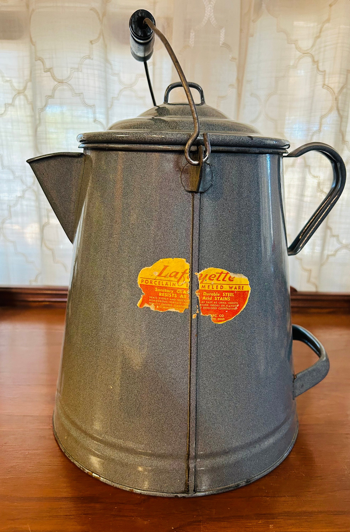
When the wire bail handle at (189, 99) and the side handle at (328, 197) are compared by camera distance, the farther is the side handle.
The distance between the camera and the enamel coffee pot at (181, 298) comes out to 47.9 centimetres.
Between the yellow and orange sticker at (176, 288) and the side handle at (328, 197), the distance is 19.3 centimetres.
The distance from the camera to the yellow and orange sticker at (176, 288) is 47.8 centimetres.
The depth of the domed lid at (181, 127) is 48.2 centimetres.
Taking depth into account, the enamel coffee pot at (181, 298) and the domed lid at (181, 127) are 14.0 centimetres apart.
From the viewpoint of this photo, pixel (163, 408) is 49.4 centimetres away.
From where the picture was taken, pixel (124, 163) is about 47.9 centimetres away.
